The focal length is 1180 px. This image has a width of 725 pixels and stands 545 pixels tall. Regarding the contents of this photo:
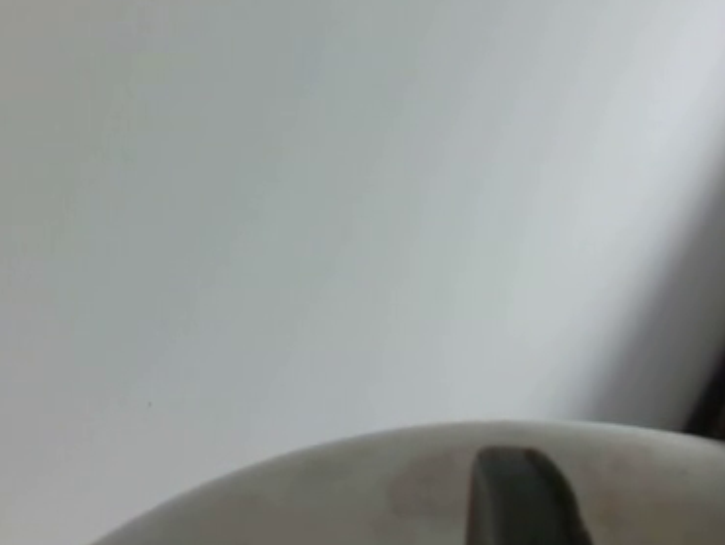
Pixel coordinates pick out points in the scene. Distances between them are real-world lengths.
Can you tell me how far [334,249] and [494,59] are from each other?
0.12m

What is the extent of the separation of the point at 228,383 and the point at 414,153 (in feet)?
0.45

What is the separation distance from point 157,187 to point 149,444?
125 millimetres

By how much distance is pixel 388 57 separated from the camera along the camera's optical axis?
0.51 m

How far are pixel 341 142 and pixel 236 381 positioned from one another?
0.12 meters

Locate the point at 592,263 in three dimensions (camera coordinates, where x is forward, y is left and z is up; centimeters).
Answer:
(73.4, -13.9, 0.6)

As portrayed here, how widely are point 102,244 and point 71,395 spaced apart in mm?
66

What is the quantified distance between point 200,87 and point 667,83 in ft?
1.16

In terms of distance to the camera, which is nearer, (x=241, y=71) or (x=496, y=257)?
(x=241, y=71)

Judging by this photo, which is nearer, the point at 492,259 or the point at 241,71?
the point at 241,71

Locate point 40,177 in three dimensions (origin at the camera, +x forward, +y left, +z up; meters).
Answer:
(0.402, 0.112, 0.033)

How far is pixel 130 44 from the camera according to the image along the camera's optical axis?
404 mm

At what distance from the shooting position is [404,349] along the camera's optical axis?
0.62 meters

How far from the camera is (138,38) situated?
0.41 meters

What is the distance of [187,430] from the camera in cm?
52.0

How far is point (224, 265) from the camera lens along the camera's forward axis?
49.1 cm

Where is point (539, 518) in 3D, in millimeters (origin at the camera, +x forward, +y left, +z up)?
(97, -14, -20)

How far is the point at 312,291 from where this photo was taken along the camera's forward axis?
543 mm

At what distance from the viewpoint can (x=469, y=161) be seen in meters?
0.59

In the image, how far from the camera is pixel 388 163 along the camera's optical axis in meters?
0.54

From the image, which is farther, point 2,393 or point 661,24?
point 661,24
